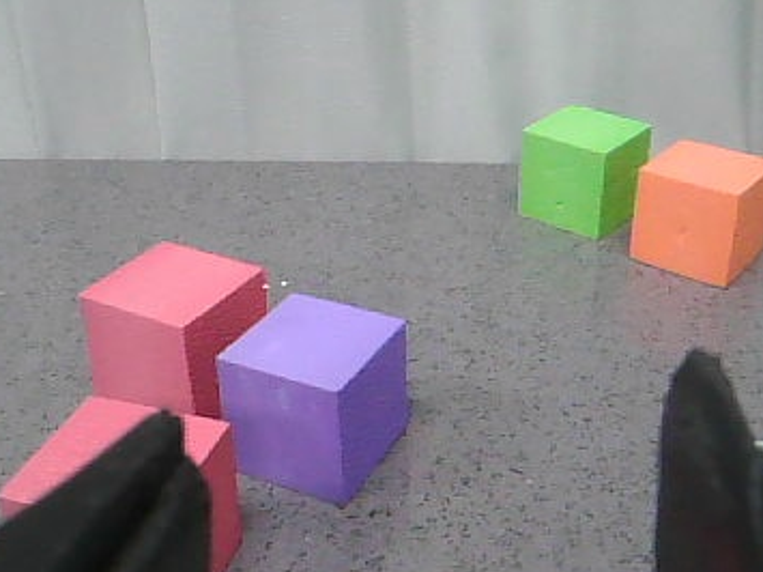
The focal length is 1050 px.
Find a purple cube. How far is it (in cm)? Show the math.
Location: (312, 379)
Opposite edges: (288, 487), (334, 304)
Span in pixels = √((334 − 288)² + (487 − 304)²) = 189 px
Real span ≈ 8.3 cm
Depth = focal length × real span ÷ span in pixels = 1050 × 8.3 ÷ 189 = 46.1 cm
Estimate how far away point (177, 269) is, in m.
0.510
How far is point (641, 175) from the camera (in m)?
0.616
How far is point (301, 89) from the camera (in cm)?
75.7
